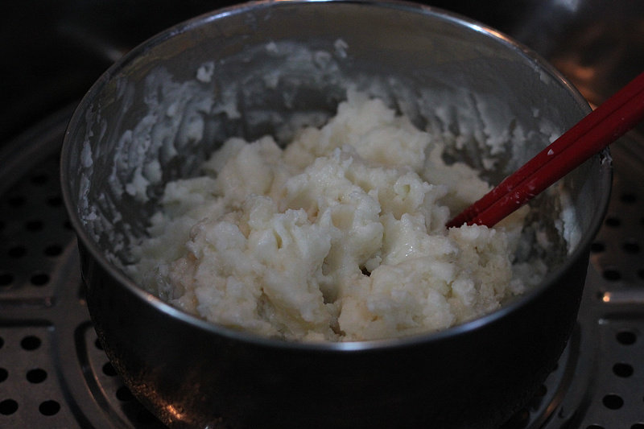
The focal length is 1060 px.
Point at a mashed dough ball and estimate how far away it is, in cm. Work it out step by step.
Pixel: (332, 234)
Edges: (135, 250), (518, 231)
Size in pixels = sqrt((518 - 135)**2 + (250 - 231)**2) = 383 px
Real size ~ 11.5 cm
Depth = focal length * real size / size in pixels = 1060 * 11.5 / 383 = 31.8 cm
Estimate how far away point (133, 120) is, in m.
0.350
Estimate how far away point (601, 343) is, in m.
0.334
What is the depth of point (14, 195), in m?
0.376
